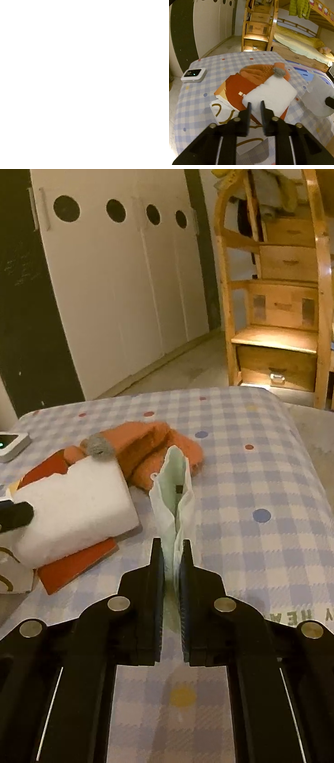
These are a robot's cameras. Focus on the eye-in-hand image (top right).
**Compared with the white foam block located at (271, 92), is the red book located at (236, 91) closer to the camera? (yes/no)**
no

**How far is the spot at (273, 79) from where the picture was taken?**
15.1 cm

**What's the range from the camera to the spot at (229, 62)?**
28.0 cm

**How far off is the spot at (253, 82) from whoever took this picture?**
18.8 cm

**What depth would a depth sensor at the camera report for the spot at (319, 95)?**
11.6 cm

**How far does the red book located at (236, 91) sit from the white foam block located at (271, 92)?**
7.2 cm

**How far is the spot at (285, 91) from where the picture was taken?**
14.0 cm

